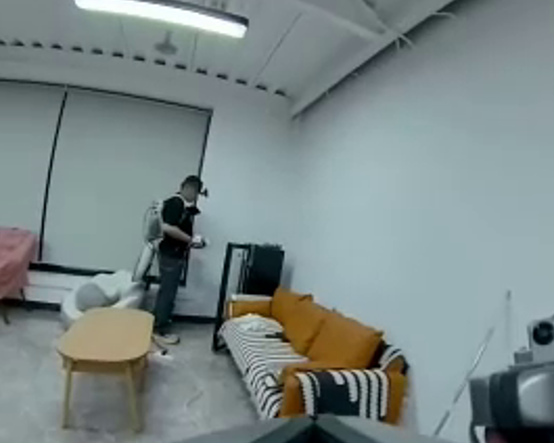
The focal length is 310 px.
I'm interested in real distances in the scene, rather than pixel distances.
[INFO] spatial distance the spot at (130, 299) to the spot at (544, 115): 3.3 m.
[INFO] farther item, the spot at (266, 113) vs the spot at (72, 362): The spot at (266, 113).
[INFO] camera-to-spot at (130, 299) distance: 2.9 m.
[INFO] the spot at (47, 61) z-depth: 3.2 m.
